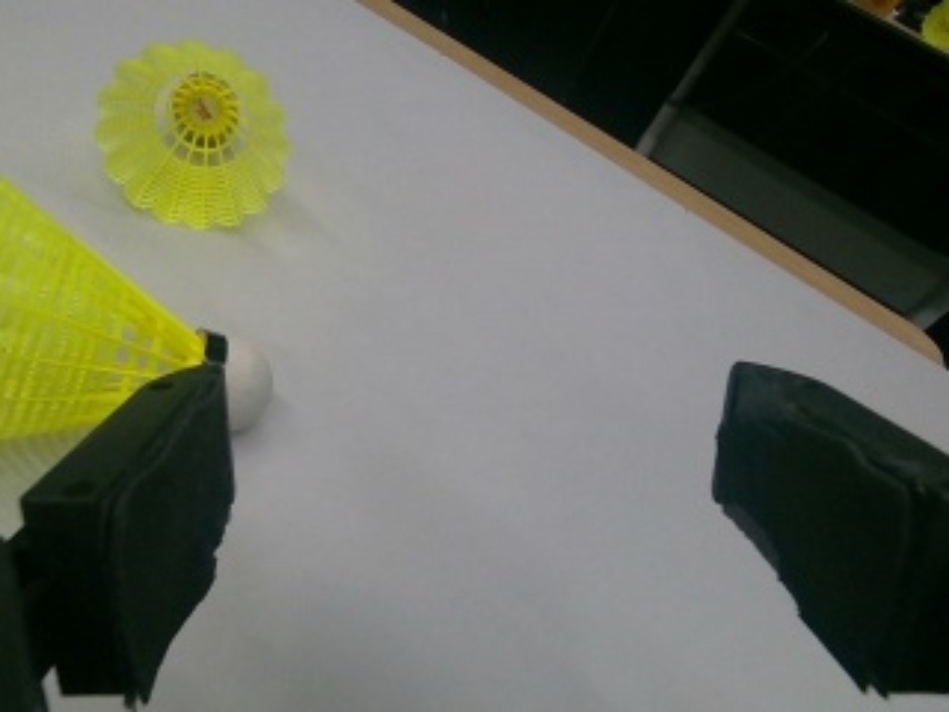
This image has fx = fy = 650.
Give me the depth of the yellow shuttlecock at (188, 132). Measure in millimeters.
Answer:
The depth is 264 mm.
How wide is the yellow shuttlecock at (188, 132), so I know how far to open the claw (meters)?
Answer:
About 0.063 m, judging by the image.
